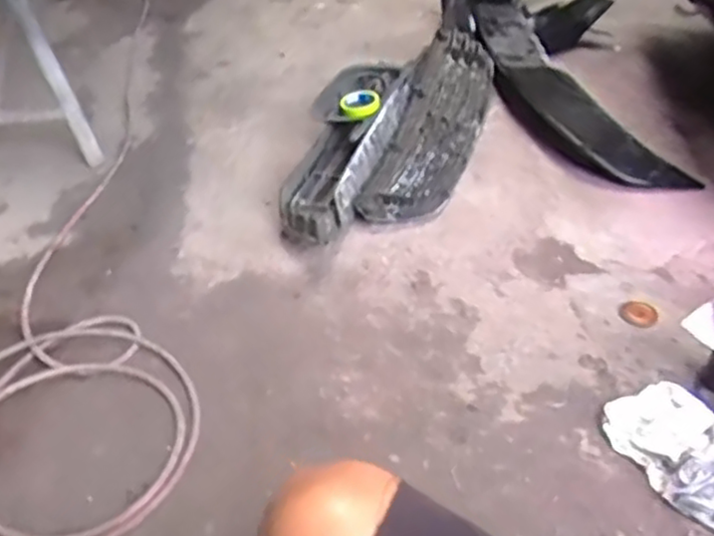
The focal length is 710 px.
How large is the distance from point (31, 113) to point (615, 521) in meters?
1.54

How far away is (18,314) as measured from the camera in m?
1.34

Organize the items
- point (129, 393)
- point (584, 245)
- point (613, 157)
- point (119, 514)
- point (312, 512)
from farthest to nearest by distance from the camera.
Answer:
point (613, 157) > point (584, 245) > point (129, 393) > point (119, 514) > point (312, 512)

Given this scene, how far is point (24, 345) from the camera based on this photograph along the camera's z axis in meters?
1.29

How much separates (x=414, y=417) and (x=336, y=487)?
690 millimetres

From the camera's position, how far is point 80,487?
1.06 metres

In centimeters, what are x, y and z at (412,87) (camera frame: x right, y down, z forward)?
(14.2, -46.4, 185.4)

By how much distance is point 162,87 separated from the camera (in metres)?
2.11

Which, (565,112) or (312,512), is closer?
(312,512)

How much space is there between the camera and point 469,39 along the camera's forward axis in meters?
1.95

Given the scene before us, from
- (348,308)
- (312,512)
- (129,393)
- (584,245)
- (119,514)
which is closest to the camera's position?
(312,512)

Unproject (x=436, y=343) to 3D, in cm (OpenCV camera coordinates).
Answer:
(14.1, 13.4, 126.1)

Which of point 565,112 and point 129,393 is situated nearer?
point 129,393

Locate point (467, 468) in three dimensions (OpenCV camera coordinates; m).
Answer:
(0.166, 0.303, 1.061)

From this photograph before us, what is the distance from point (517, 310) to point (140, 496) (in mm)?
741

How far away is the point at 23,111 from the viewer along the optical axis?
1.69 metres

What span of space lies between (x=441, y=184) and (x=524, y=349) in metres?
0.55

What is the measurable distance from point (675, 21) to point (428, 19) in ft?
2.95

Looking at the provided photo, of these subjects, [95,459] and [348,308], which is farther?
[348,308]

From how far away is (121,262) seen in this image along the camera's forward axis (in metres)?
1.47

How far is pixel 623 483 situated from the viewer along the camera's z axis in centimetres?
103.9

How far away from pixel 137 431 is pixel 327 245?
55.0 cm

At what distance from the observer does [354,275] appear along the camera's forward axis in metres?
1.42
